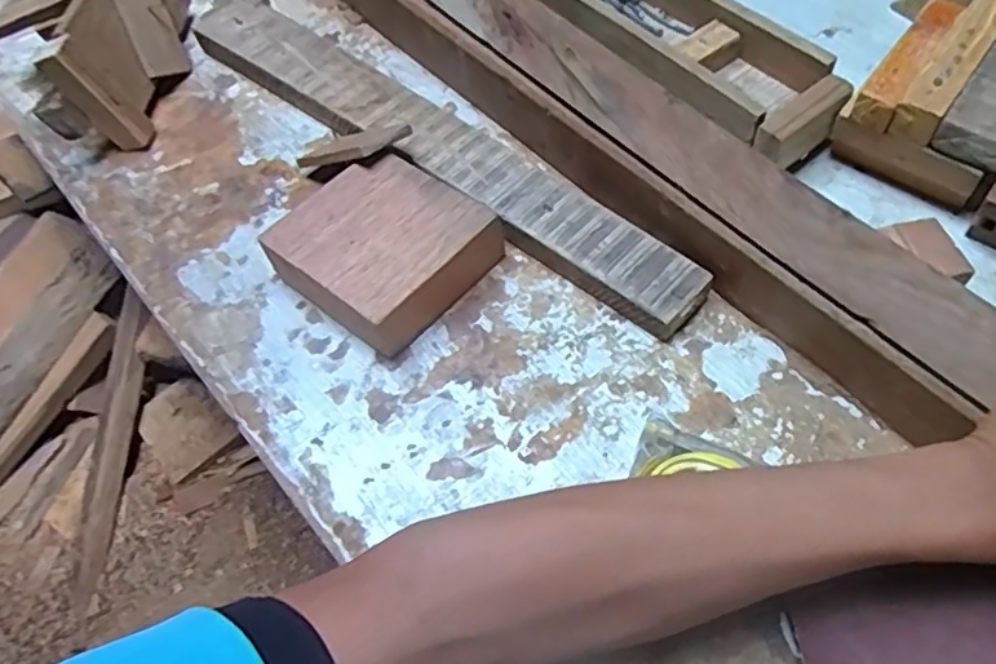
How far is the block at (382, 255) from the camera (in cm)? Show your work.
Edges: (319, 309), (450, 186)
True size ≈ 9.8 cm
Size in pixels = √((450 − 319)² + (309 − 186)²) = 180 px
Focal length ≈ 720 px
Distance from the camera = focal length × true size ÷ size in pixels = 720 × 9.8 ÷ 180 = 39.2 cm
